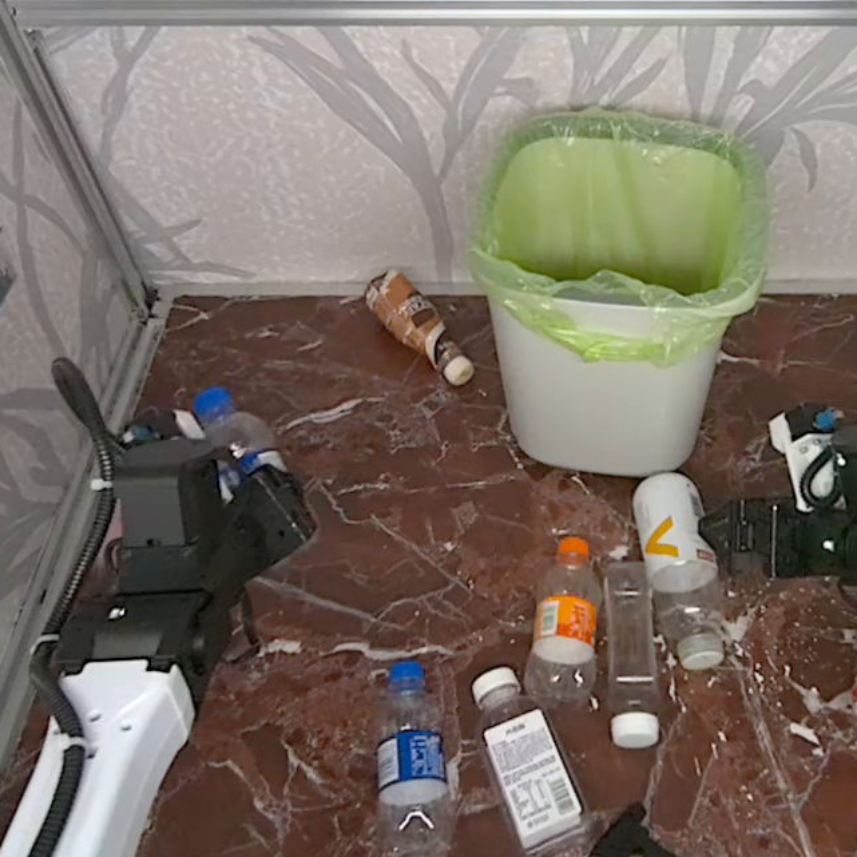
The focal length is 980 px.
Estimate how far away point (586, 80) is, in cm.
106.5
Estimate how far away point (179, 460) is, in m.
0.62
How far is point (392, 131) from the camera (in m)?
1.11
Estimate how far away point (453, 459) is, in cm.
108.3
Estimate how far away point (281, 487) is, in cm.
76.1
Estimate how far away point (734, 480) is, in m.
1.06
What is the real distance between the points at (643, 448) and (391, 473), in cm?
27.4
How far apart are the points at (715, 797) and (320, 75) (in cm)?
81.5
